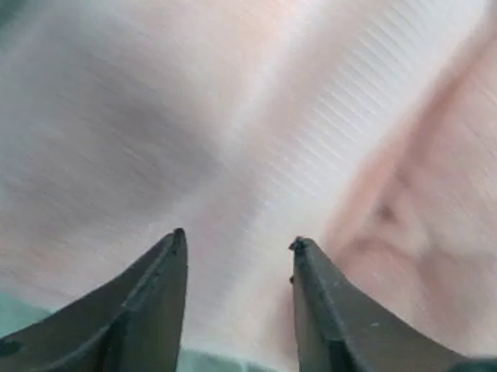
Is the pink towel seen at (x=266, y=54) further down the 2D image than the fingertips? No.
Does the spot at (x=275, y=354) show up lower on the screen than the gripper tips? Yes.
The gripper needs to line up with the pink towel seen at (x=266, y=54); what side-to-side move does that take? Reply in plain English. Just about 0.006 m right.
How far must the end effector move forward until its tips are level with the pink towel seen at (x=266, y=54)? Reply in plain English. Around 0.058 m forward.
